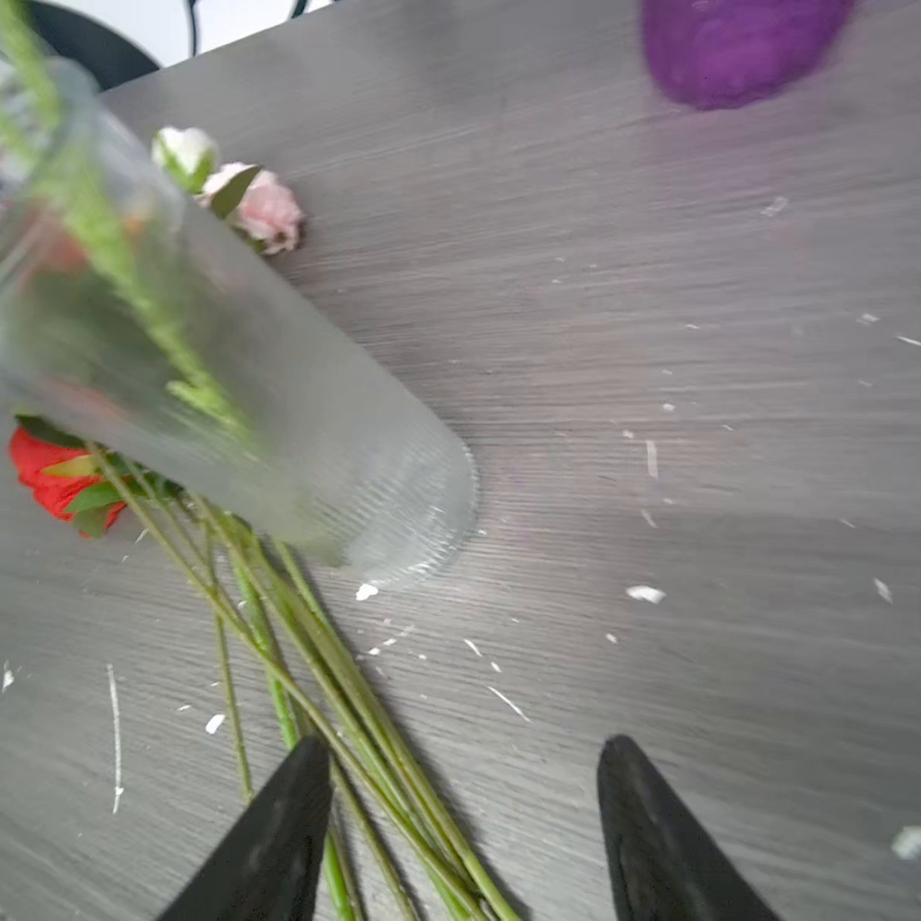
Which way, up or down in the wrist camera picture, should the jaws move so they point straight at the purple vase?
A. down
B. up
B
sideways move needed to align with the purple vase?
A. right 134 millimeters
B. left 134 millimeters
A
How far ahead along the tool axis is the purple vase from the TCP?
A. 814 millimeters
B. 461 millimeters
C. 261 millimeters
C
